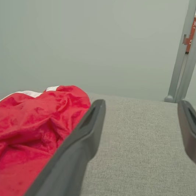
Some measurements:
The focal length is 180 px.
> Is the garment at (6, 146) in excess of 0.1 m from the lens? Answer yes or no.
Yes
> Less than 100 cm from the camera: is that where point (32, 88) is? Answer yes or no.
Yes
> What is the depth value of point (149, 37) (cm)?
Close to 66.6 cm.
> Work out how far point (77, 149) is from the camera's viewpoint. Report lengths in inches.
Maybe 3.0 in.
